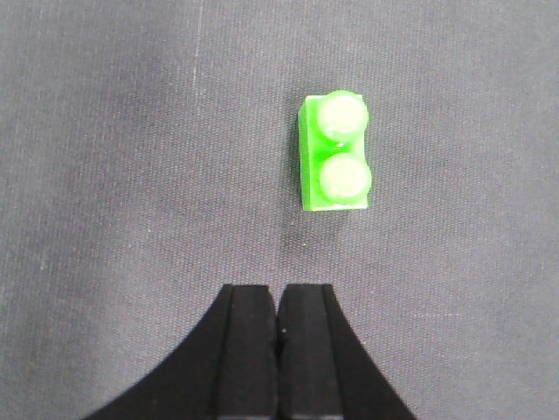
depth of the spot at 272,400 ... 2.8 inches.
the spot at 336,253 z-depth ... 10.5 inches.
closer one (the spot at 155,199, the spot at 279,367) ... The spot at 279,367.
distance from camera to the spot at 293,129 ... 10.6 inches.
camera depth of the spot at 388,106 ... 10.8 inches.
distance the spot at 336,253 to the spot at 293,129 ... 3.2 inches.
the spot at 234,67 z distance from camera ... 10.6 inches.
